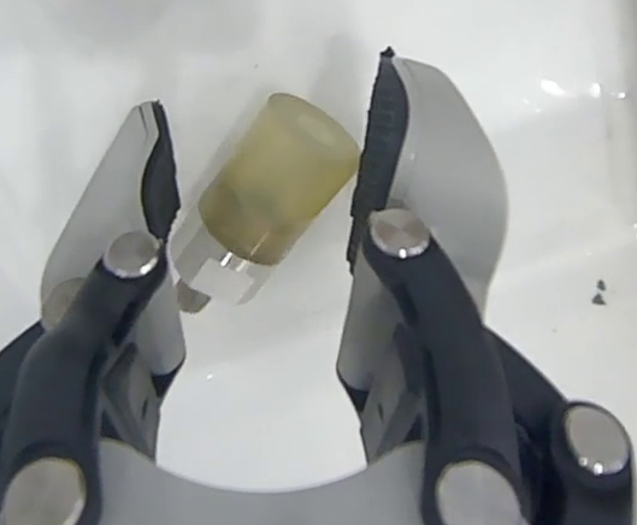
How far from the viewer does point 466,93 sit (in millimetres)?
141

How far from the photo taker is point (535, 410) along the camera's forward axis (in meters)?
0.081

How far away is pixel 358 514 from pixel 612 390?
6.66 inches

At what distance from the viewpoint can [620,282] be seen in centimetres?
18.1

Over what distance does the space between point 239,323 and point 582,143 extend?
0.352 feet

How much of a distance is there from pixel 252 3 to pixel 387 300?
2.99 inches

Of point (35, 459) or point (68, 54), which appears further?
point (68, 54)

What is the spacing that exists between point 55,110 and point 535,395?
0.378ft

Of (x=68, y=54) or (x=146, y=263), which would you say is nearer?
(x=146, y=263)

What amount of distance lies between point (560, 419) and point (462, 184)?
39 mm

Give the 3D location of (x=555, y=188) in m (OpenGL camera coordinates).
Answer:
(0.064, 0.020, -0.161)

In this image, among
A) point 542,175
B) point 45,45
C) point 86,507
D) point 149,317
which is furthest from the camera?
point 542,175

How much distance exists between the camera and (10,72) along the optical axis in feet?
0.403

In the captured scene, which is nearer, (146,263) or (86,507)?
(86,507)

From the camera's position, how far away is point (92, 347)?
0.078m

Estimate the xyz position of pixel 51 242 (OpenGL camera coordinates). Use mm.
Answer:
(-71, 5, -150)

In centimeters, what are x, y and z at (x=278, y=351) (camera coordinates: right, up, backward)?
(-1.3, -2.5, -18.1)

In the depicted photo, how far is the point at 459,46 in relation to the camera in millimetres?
134

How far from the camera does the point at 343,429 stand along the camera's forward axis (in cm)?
20.3

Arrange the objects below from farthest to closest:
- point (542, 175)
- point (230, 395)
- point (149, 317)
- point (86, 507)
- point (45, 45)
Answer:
point (230, 395)
point (542, 175)
point (45, 45)
point (149, 317)
point (86, 507)

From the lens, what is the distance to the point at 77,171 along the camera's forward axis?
0.459 feet

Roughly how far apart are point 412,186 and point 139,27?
0.238 ft

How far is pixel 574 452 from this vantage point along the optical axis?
0.250ft
